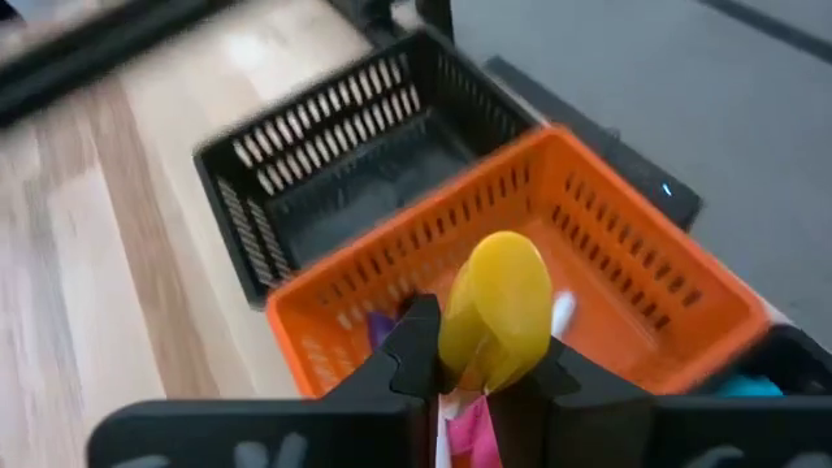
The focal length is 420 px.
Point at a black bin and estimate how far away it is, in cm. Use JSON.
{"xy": [325, 164], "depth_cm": 27.2}
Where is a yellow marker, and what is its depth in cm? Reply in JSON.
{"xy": [495, 332], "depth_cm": 6.4}
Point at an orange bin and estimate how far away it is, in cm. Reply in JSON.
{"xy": [668, 313], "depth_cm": 17.8}
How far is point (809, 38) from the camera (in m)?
1.28
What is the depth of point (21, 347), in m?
0.25
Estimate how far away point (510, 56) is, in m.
1.47
